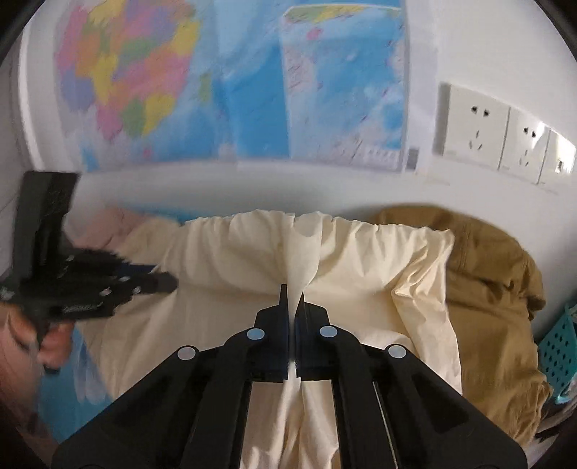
Input: Which of the spot at pixel <307, 90> and the spot at pixel <282, 128> is the camera farther from?
Output: spot at pixel <282, 128>
Input: checking depth order, the spot at pixel <422, 140> or the spot at pixel <164, 80> nearer the camera?
Output: spot at pixel <422, 140>
Input: Give the depth of the spot at pixel <161, 174> relative to the camera. (in inches) Leave out the unit.
Output: 11.6
Input: What is the depth value of the spot at pixel <417, 104>? (in inches) Leave out the unit.
Output: 6.2
Input: Could you work out the distance between the spot at pixel <417, 104> and the spot at pixel <161, 174>? (in inches) Leave out the unit.
Output: 13.6
Input: Is the spot at pixel <435, 101> less than 10 in from the camera? Yes or no?
Output: Yes
Input: If you measured straight from the spot at pixel <435, 101> to the spot at pixel <282, 128> with a ruler, what would you get? (in inches) Leave out the unit.
Output: 6.3
